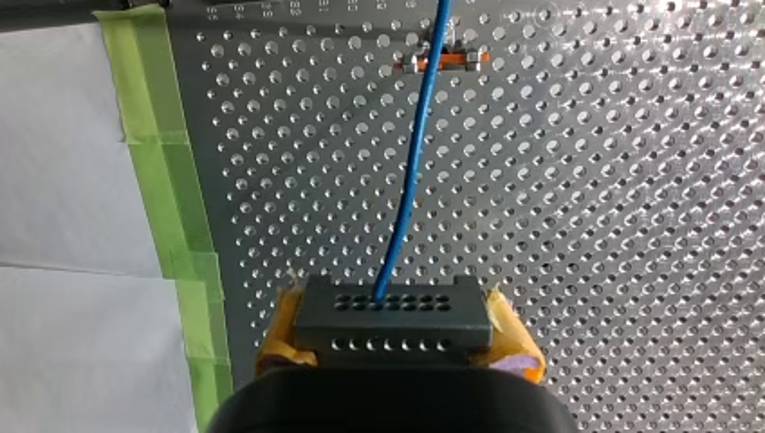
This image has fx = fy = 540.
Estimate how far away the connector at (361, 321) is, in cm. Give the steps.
Physical size ≈ 4.1 cm
Opposite edges: (291, 321), (489, 321)
Apparent size = 489 − 291 = 198 px
Depth = focal length × physical size / apparent size = 540 × 4.1 / 198 = 11.2 cm
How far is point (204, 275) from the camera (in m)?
0.468
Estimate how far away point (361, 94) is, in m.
0.397
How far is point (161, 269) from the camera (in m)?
0.470
